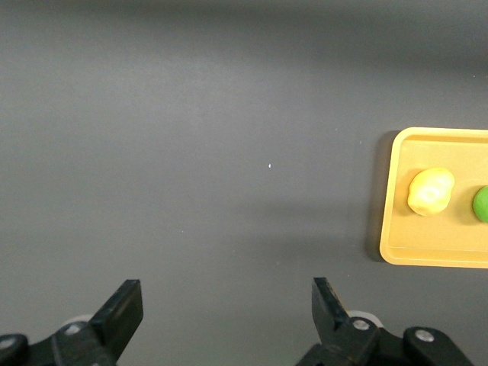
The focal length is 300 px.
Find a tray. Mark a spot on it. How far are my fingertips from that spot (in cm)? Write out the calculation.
Where the fingertips would meet: at (227, 298), depth ≈ 16.4 cm
Tray: at (451, 238), depth ≈ 59.1 cm
Ahead = object depth - fingertip depth = 59.1 - 16.4 = 42.7 cm
Right of the fingertips ≈ 42.5 cm
Down from the fingertips ≈ 4.3 cm
Distance = sqrt(ahead^2 + right^2 + down^2) = sqrt(42.7^2 + 42.5^2 + 4.3^2) = 60.4 cm
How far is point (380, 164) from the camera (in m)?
0.570
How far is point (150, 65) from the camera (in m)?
0.544
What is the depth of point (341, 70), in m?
0.540
